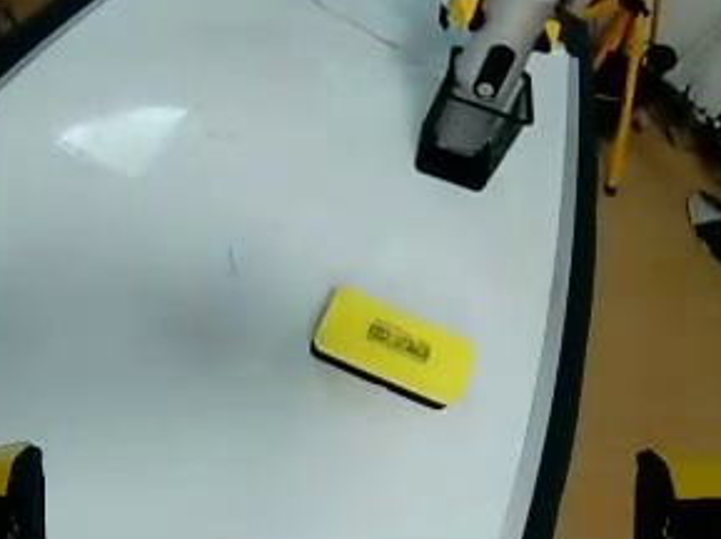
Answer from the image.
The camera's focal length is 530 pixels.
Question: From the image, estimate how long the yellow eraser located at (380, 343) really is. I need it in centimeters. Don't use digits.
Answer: Eleven centimetres.

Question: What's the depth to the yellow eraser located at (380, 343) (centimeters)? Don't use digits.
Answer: Thirty-five centimetres.

